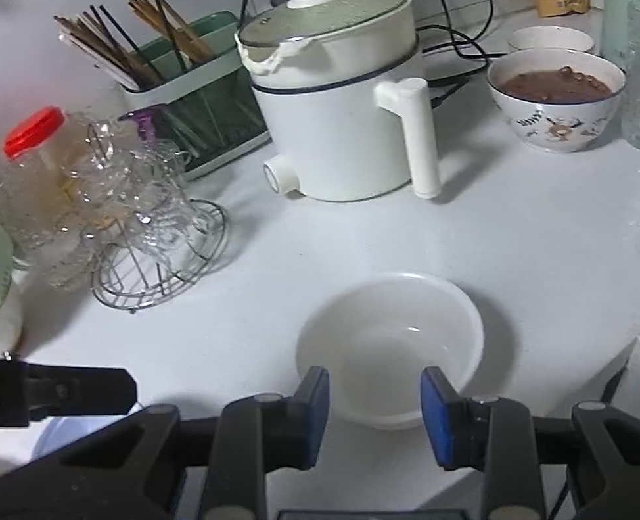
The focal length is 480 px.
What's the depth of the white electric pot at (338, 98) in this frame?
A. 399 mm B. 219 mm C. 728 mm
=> A.
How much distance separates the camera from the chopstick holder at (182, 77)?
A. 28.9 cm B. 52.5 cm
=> B.
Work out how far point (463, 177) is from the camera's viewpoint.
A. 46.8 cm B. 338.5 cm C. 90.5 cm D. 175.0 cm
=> A.
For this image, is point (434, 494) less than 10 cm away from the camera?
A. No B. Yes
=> A.
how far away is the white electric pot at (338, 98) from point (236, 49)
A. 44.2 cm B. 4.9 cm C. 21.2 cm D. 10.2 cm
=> C.
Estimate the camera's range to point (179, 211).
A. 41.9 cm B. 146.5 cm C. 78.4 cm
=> A.
